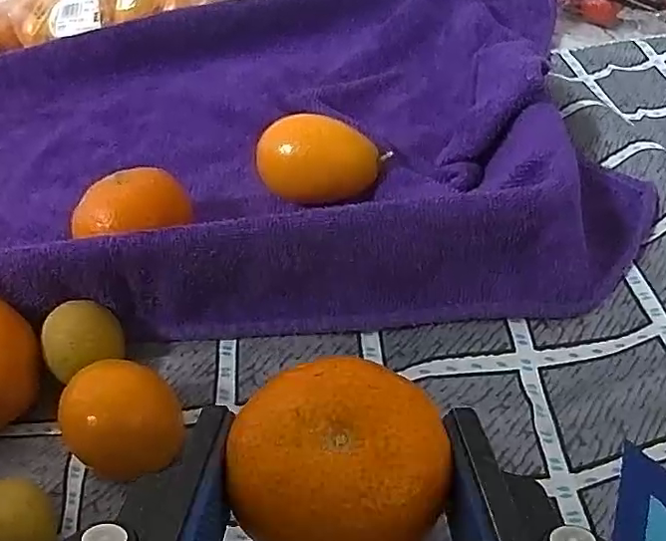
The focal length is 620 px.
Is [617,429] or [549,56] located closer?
[617,429]

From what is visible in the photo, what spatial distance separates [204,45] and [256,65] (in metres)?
0.037

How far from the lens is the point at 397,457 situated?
3.71 inches

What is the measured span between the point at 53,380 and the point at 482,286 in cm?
13.4

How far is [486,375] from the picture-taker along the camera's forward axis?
15.7 centimetres

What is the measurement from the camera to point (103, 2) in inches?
15.16

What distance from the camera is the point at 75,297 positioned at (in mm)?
173

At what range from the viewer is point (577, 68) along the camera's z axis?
0.276m

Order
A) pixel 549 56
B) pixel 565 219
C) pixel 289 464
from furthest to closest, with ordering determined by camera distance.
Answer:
pixel 549 56 > pixel 565 219 > pixel 289 464

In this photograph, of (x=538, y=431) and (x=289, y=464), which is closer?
(x=289, y=464)

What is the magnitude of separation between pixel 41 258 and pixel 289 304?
0.076 meters

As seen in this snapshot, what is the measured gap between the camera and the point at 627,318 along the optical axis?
164 mm

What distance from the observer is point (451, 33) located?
0.269 m

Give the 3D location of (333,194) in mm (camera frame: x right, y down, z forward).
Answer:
(0, -26, 207)

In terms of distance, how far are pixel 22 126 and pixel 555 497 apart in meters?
0.322

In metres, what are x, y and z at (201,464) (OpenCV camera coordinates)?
(-0.021, 0.031, 0.094)

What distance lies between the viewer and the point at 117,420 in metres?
0.139

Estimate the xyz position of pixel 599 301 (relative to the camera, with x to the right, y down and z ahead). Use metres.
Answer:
(0.079, 0.009, 0.170)

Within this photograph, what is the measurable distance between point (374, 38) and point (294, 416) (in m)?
0.245

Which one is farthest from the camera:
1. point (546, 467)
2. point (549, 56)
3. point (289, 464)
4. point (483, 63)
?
point (549, 56)

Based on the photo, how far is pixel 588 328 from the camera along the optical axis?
6.47 inches

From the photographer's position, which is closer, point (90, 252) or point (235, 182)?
point (90, 252)
